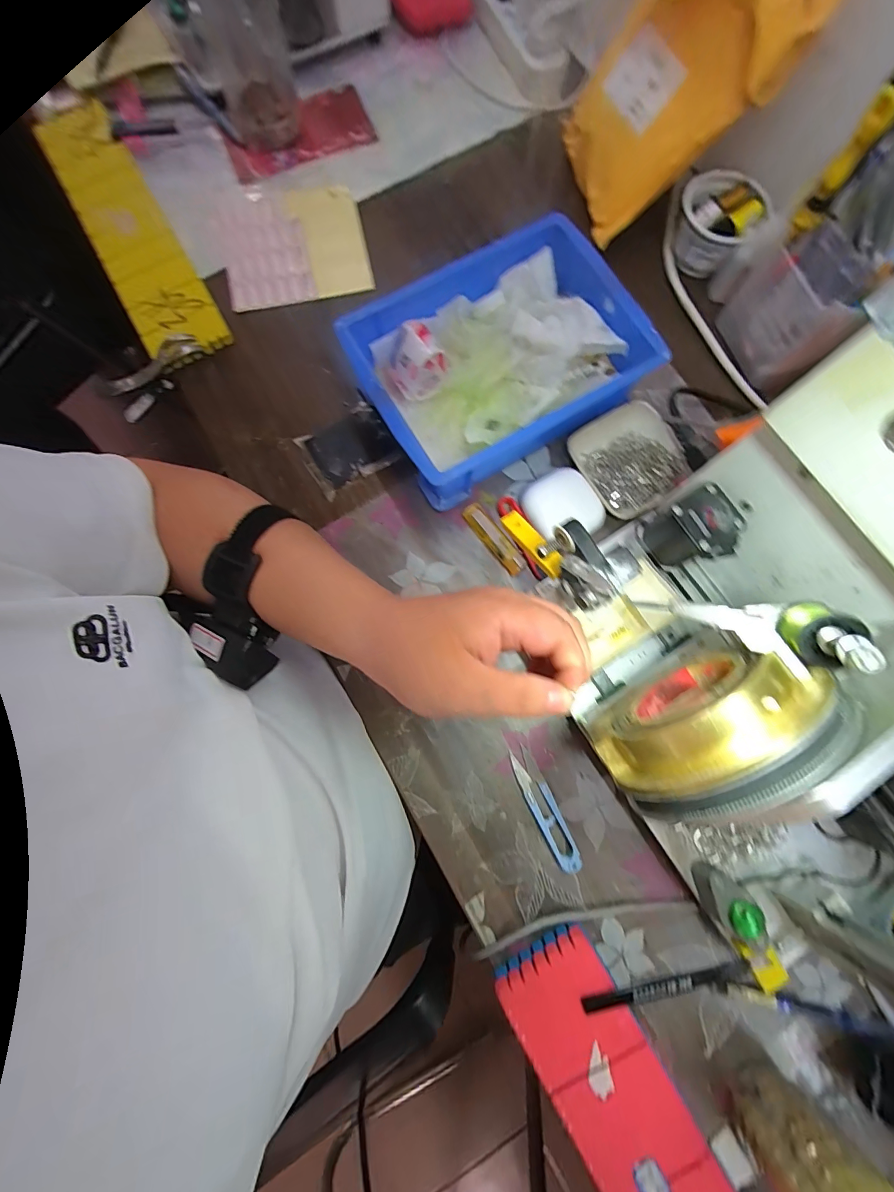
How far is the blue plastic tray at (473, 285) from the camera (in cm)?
40.4
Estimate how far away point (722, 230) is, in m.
0.404
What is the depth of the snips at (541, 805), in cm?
36.0
